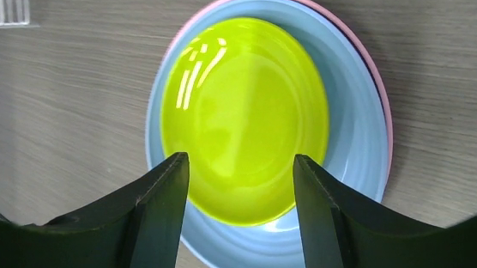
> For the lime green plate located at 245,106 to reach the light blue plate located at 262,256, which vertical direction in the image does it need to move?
down
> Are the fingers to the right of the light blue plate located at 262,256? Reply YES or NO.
NO
